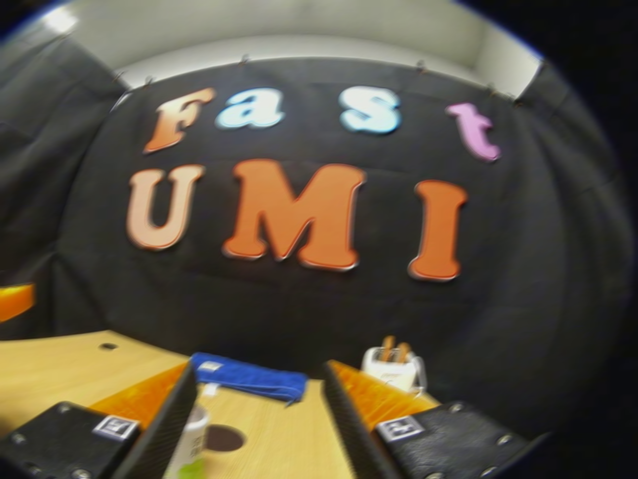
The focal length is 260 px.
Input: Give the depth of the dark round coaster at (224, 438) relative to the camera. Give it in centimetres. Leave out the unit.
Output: 26.8
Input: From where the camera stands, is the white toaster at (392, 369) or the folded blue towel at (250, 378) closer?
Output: white toaster
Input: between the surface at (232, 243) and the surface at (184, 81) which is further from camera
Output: surface at (184, 81)
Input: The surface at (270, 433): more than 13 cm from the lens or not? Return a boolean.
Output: true
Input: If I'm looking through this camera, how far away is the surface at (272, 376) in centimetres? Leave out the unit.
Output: 52.5
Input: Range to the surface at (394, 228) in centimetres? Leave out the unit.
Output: 61.2
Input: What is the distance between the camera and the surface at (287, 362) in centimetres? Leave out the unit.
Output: 58.4
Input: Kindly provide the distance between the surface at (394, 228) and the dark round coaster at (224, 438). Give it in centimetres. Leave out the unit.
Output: 62.5
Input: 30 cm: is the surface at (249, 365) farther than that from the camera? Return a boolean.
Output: true
